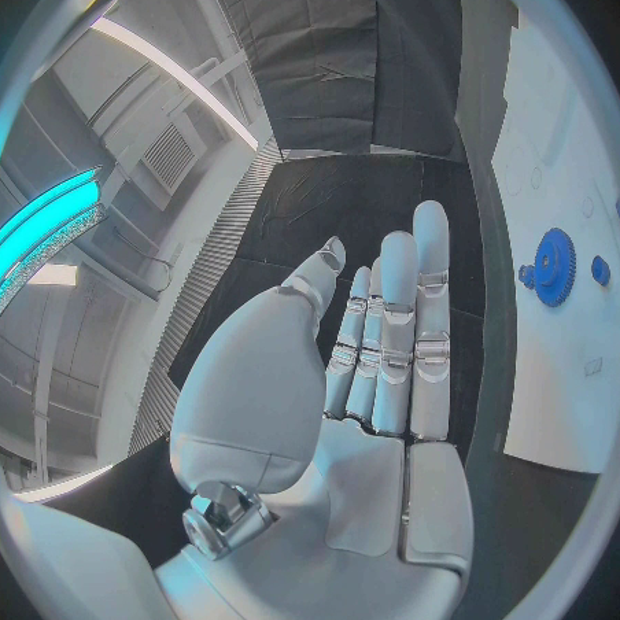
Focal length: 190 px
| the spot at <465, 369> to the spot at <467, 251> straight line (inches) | 15.8 |
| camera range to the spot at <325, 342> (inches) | 26.9 |
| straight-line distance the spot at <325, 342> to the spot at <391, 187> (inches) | 28.1 |
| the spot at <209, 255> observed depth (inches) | 49.8 |
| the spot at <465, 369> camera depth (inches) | 21.1 |
